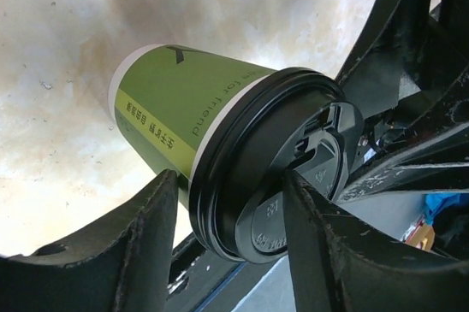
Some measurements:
### Compute the lateral displacement of the black lid at (290,128) from the center of the fingertips.
a. right by 2.2 centimetres b. left by 2.2 centimetres
a

